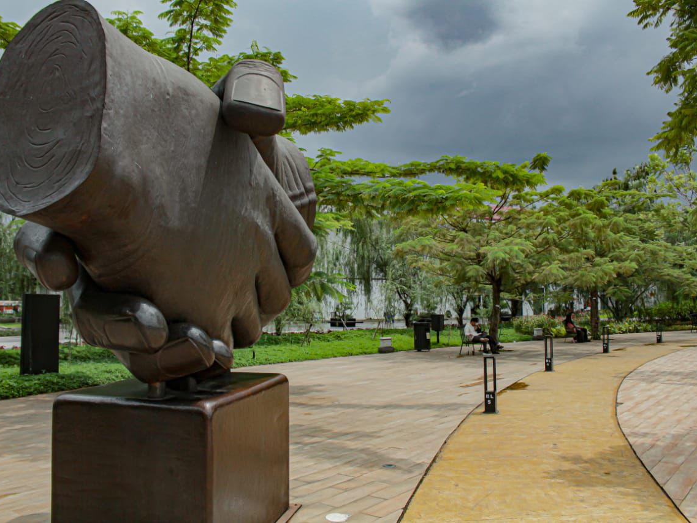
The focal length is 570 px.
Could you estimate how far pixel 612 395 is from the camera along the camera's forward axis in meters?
9.88

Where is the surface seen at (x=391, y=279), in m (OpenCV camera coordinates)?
(1.92, 0.80, 25.36)

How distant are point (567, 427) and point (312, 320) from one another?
14.6m

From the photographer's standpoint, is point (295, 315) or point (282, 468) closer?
point (282, 468)

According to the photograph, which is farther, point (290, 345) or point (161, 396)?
point (290, 345)

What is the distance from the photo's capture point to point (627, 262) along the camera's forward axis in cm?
1953

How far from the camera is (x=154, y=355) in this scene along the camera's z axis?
2.82 metres

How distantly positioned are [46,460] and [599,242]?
16.8 m

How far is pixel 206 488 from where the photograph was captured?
8.93 ft

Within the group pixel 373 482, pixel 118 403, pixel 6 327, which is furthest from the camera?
pixel 6 327

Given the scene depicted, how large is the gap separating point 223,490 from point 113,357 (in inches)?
560

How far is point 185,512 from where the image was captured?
274 cm

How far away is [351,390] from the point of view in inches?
421

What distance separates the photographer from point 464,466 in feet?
18.1

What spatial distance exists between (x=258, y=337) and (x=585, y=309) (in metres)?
41.8

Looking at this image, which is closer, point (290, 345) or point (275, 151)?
point (275, 151)

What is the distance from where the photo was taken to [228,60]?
8768mm

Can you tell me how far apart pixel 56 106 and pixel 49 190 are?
1.13ft

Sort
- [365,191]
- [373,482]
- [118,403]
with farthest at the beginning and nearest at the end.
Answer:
[365,191]
[373,482]
[118,403]

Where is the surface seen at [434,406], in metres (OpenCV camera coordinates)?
(1.36, 2.30, 8.96)

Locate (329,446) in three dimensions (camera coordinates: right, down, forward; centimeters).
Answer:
(-21, 208, 635)

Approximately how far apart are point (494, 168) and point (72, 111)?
8.01m

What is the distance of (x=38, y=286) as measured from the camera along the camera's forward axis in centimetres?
1677
